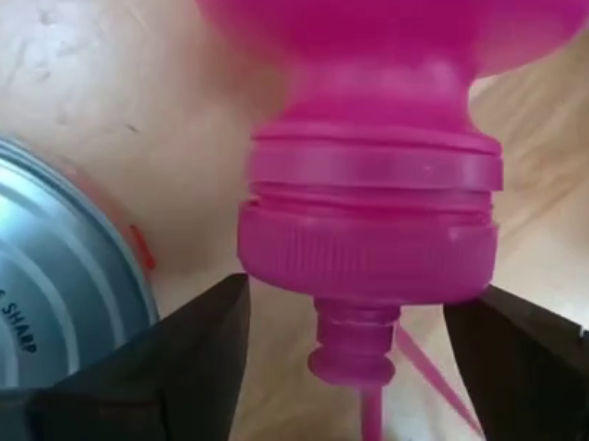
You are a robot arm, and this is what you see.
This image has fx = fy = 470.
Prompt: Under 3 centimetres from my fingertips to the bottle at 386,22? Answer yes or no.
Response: no

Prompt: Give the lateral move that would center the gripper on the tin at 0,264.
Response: left: 72 millimetres

